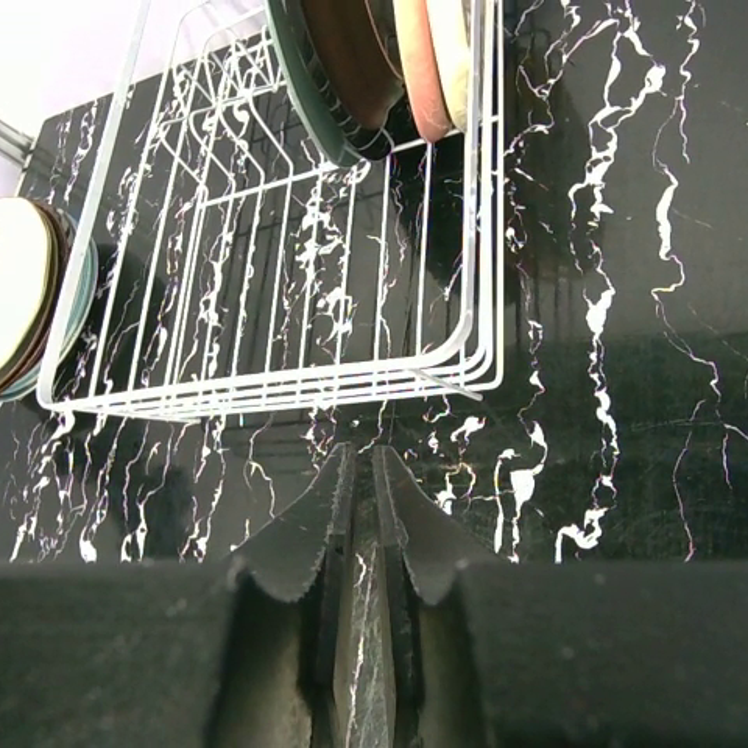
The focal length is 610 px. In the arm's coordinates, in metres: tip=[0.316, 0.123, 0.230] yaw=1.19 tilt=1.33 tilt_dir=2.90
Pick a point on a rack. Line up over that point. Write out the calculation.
Rack: pixel (279, 281)
Going straight down, the gripper lands at: (570, 562)
Error right in the image ≈ -0.196 m
Error up in the image ≈ 0.232 m
Image right, in the arm's axes = (cos(yaw), sin(yaw)) = (cos(1.19), sin(1.19)) = (0.372, 0.928)
Image up, in the arm's axes = (-sin(yaw), cos(yaw)) = (-0.928, 0.372)
Move = error right × image right + error up × image up = -0.196 × (0.372, 0.928) + 0.232 × (-0.928, 0.372) = (-0.288, -0.096) m
Goal = tip + move = (0.316, 0.123) + (-0.288, -0.096) = (0.028, 0.027) m
Distance to move = √((-0.288)² + (-0.096)²) = 0.304 m
Lined up already (within 0.02 m)? 0.304 ≥ 0.02, so no
